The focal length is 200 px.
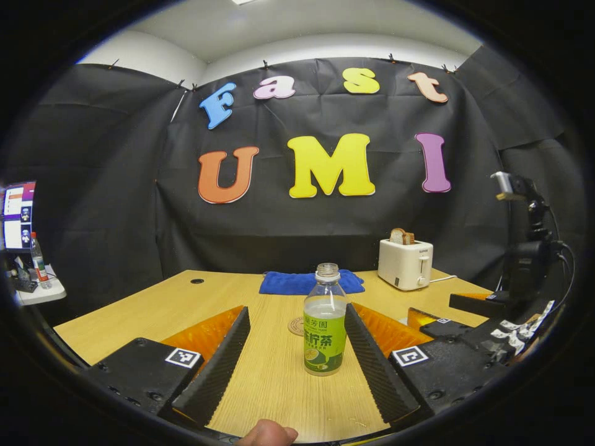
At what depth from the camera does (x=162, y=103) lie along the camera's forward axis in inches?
27.78

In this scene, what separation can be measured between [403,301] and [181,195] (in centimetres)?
96.2

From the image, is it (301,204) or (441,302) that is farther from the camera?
(301,204)

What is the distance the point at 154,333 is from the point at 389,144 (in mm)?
1017

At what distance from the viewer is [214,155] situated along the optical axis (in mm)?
800

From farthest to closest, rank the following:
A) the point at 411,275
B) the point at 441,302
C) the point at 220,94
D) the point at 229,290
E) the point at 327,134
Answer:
1. the point at 220,94
2. the point at 327,134
3. the point at 229,290
4. the point at 411,275
5. the point at 441,302

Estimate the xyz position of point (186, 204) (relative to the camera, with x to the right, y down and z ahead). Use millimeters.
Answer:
(-493, -94, 772)

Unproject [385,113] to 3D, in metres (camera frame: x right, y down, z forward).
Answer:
(0.398, -0.564, 0.692)

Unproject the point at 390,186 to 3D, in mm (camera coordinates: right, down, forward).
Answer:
(358, -161, 680)

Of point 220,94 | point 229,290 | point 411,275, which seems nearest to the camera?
point 411,275

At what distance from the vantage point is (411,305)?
1.311 feet

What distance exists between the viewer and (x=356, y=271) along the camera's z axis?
726 millimetres

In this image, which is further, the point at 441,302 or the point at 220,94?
the point at 220,94

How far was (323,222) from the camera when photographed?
0.71m

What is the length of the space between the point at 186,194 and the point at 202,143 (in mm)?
306

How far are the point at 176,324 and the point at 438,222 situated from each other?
966 mm

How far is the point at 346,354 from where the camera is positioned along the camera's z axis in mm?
244

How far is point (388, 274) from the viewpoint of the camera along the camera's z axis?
1.857ft

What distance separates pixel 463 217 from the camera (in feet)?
2.02

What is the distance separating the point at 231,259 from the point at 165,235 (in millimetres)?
370

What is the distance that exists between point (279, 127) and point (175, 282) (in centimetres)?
82.7

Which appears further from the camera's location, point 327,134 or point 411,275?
point 327,134

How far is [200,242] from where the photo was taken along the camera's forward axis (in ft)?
2.53
